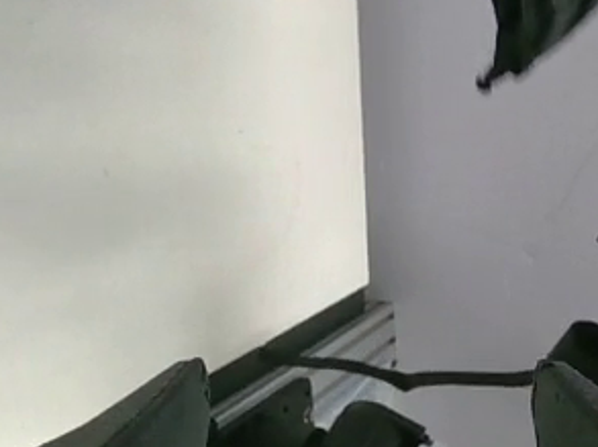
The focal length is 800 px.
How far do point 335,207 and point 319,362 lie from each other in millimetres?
157

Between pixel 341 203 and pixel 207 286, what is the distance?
0.23m

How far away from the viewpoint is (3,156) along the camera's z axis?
45.9 centimetres

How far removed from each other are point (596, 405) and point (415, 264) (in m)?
0.80

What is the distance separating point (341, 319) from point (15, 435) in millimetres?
419

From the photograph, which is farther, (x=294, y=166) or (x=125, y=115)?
(x=294, y=166)

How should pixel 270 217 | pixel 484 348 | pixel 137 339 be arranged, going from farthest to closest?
1. pixel 484 348
2. pixel 270 217
3. pixel 137 339

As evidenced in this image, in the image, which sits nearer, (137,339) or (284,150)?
(137,339)

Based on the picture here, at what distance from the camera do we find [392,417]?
2.005 feet

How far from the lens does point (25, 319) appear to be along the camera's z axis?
1.559 ft

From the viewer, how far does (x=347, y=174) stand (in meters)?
0.82

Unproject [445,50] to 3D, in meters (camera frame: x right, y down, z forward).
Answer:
(0.154, -0.181, 0.843)

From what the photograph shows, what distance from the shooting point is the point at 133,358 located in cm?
55.8

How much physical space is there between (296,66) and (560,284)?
1.183ft

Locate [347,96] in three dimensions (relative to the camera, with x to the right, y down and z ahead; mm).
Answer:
(50, -125, 810)

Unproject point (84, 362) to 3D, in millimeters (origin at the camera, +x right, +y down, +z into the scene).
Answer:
(-135, 89, 518)

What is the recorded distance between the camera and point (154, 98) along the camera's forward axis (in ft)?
1.84

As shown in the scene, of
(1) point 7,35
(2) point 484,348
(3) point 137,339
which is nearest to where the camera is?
(1) point 7,35

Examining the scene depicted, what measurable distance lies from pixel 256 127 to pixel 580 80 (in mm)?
338

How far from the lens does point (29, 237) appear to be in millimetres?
476

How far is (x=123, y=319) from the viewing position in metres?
0.55

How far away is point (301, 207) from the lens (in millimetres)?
741

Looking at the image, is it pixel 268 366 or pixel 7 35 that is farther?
pixel 268 366
